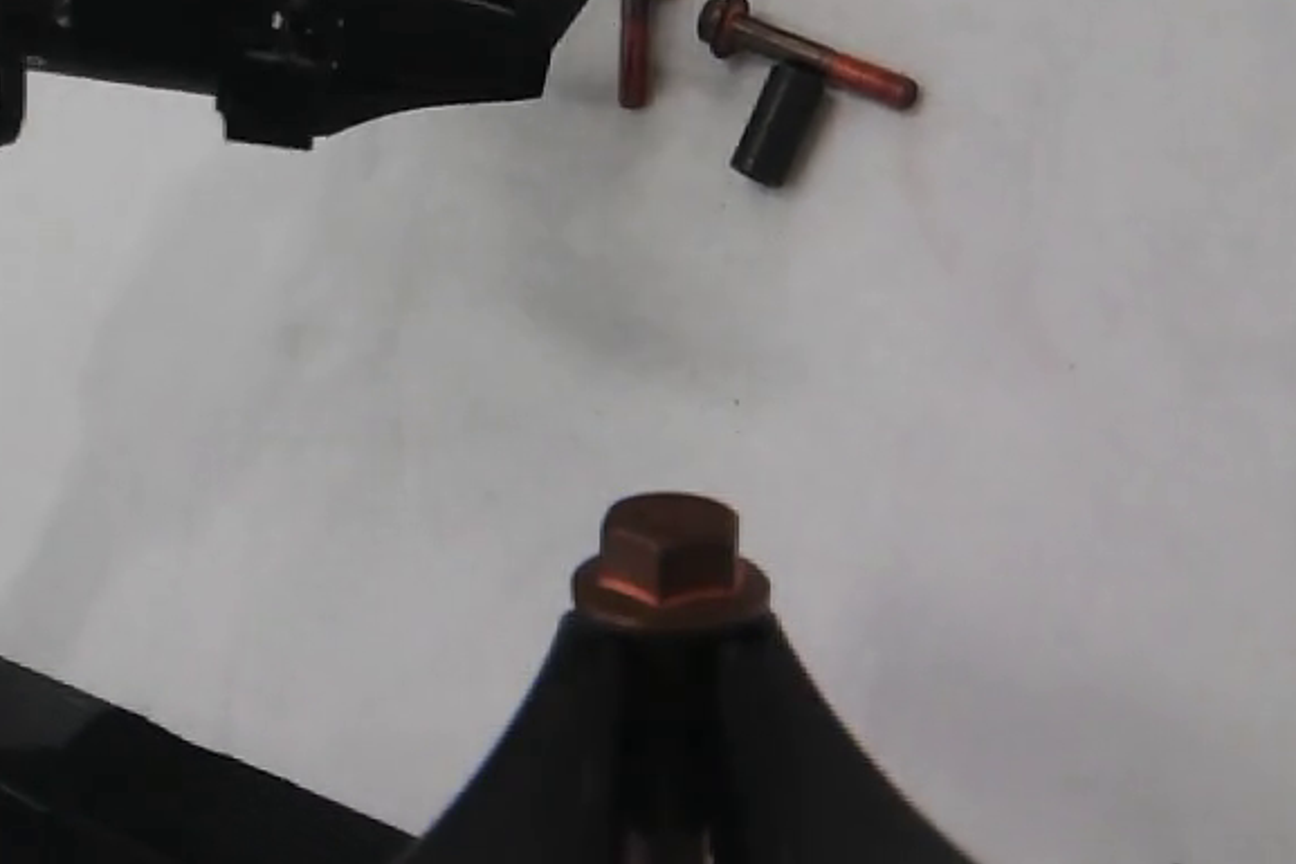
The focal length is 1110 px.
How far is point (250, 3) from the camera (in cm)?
25.4
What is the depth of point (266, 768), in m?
0.409
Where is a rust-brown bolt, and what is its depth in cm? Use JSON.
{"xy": [731, 32], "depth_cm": 35.2}
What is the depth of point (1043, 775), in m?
0.290
